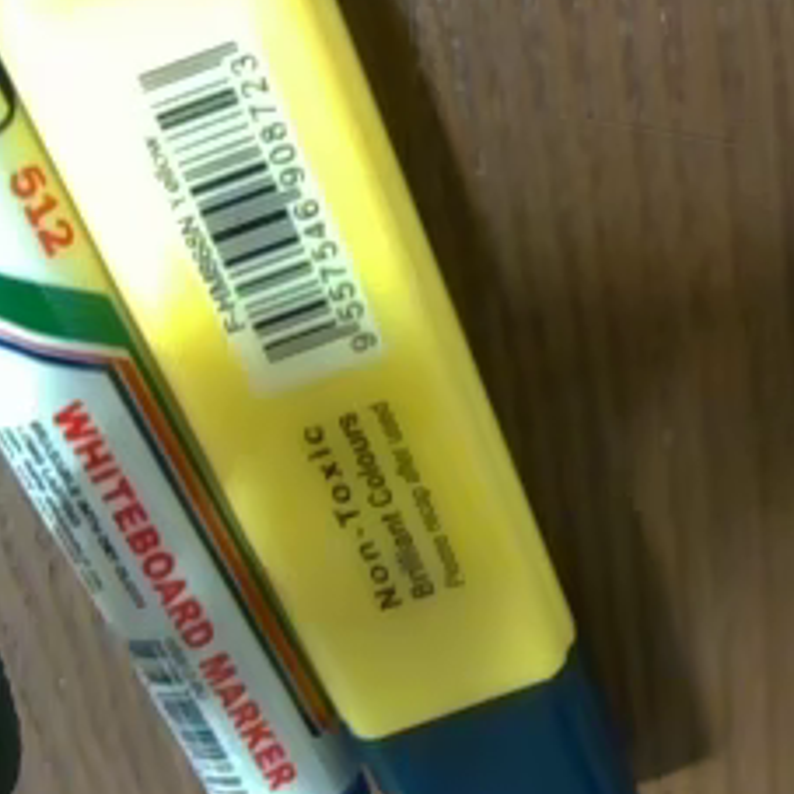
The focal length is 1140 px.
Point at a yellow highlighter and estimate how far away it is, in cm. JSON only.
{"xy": [159, 15], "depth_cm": 8.5}
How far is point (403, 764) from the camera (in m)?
0.112
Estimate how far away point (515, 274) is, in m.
0.111
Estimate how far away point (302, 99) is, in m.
0.089
